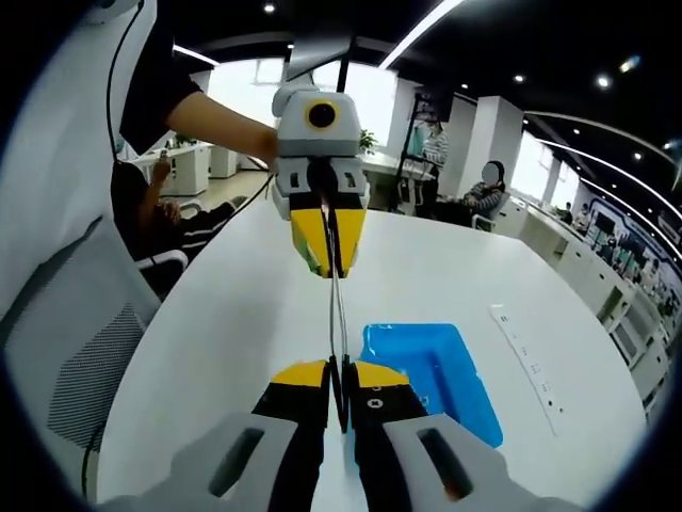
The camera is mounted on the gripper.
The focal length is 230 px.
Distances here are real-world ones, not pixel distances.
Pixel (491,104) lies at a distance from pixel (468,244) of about 4.1 meters.
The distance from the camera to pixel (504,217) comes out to 2.6 meters.
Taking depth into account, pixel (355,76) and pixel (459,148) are 2.6 meters apart.
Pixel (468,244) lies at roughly 0.6 meters from the camera.
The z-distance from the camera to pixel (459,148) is 3.8 meters.
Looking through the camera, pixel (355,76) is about 3.2 meters away.
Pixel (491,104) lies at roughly 2.6 meters from the camera.
